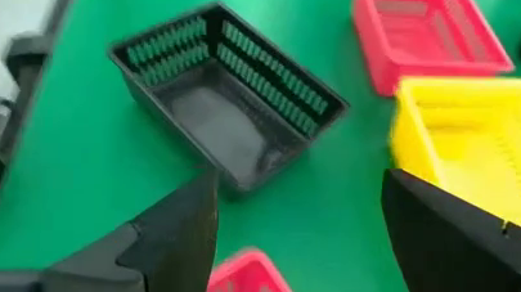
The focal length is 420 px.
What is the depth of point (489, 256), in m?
0.064
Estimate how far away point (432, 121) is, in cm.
33.5
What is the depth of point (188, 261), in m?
0.076
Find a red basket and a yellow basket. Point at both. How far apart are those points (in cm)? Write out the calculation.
Red basket: at (426, 34), depth ≈ 44.6 cm
Yellow basket: at (480, 138), depth ≈ 34.8 cm
Difference across the image ≈ 10.6 cm
Depth difference = 44.6 − 34.8 = 9.8 cm
Total distance = √(difference across the image² + depth difference²) = √(10.6² + 9.8²) = 14.4 cm
